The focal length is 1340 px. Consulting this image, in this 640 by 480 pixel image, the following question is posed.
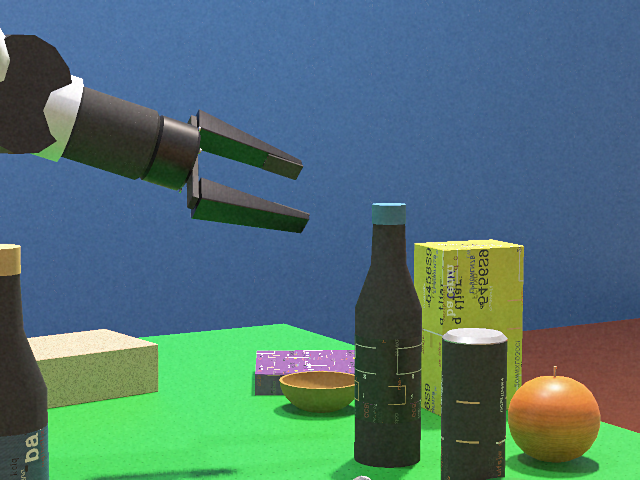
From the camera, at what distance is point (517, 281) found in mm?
1384

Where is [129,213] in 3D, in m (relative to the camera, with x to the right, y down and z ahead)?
(-0.677, -0.094, 4.751)

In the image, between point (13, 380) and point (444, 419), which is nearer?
point (13, 380)

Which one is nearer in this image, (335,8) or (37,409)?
(37,409)

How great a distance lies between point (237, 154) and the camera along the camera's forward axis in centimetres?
122.5

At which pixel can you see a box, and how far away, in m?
[95, 366], 1.427 m

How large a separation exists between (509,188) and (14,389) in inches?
192.14

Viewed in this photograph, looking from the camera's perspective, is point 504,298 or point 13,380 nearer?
point 13,380

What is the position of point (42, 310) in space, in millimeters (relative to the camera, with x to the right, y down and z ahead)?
(-960, 244, 4622)

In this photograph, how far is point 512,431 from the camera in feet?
3.915

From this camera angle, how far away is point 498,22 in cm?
549.5

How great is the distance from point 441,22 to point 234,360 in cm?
388.3

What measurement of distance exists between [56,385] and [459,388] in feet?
1.665

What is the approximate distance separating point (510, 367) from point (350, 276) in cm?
385.8

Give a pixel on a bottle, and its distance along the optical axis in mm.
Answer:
(388, 350), 1168 mm

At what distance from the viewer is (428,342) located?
54.48 inches

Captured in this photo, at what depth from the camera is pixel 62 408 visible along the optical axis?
1.400 m

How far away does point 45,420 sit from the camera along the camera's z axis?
0.859 metres

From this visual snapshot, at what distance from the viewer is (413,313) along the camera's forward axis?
1173mm
